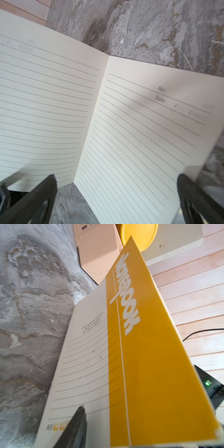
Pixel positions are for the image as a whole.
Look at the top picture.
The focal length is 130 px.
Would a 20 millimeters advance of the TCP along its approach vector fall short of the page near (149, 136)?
yes
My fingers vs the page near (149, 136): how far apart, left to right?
It comes to 2.9 centimeters right.
